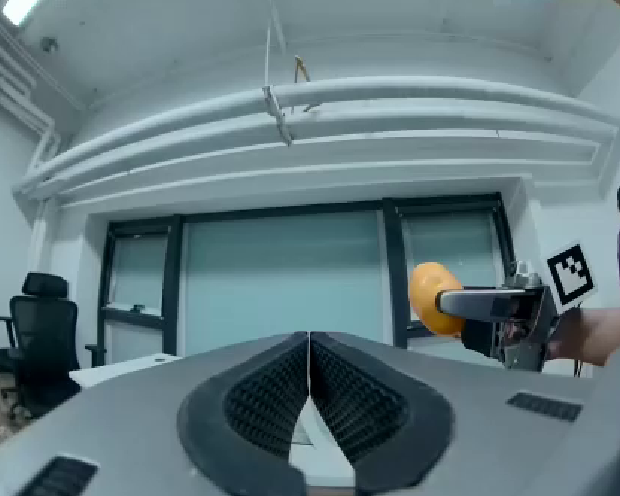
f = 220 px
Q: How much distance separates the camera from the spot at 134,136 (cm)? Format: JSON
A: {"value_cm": 101.7}
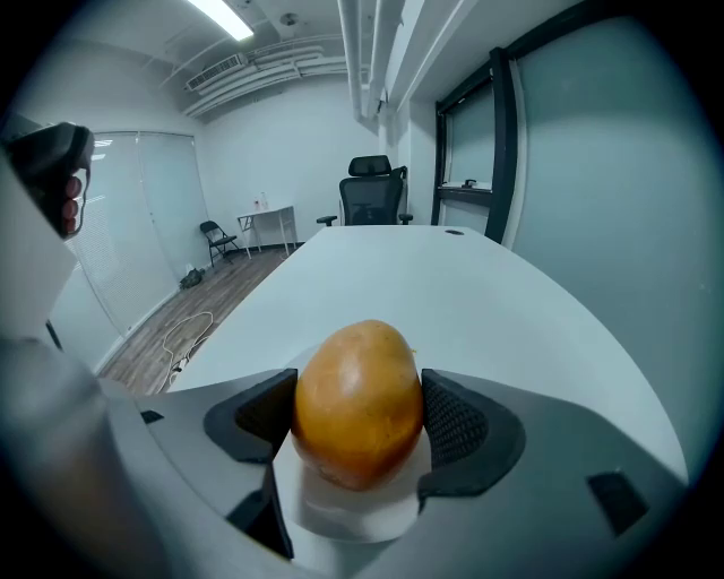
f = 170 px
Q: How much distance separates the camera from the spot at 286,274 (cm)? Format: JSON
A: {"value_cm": 33.7}
